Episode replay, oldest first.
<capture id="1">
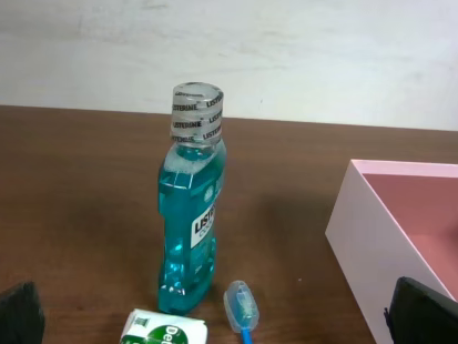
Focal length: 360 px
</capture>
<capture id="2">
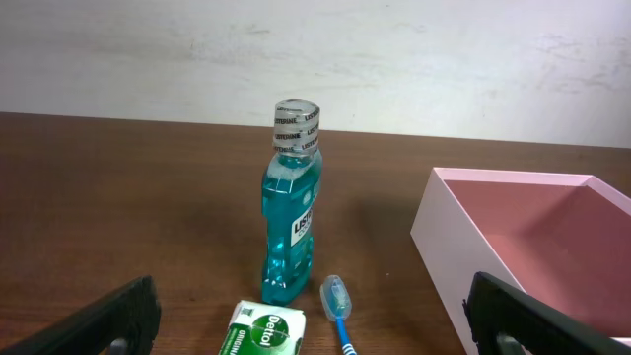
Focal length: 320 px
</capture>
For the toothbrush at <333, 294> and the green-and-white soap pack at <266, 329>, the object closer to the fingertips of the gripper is the green-and-white soap pack.
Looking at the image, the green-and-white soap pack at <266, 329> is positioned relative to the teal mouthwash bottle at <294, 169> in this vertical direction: down.
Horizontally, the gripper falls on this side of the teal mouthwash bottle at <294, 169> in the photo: right
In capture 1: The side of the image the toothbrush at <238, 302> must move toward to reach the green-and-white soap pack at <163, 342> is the left.
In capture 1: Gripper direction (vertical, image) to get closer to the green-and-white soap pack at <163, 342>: down.
